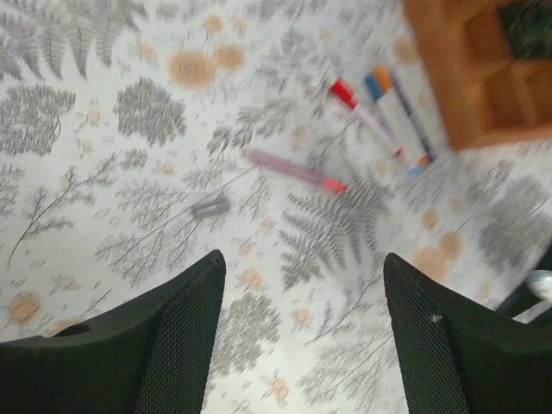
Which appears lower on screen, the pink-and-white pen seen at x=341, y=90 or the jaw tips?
the jaw tips

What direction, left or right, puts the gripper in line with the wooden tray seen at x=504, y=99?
right

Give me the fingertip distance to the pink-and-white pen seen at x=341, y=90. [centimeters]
28.5 cm

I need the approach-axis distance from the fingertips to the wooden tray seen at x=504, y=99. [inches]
12.9 in

